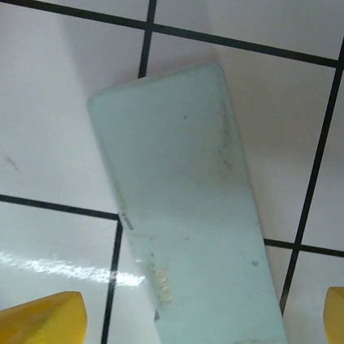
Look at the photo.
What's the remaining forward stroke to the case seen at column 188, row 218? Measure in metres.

0.061 metres

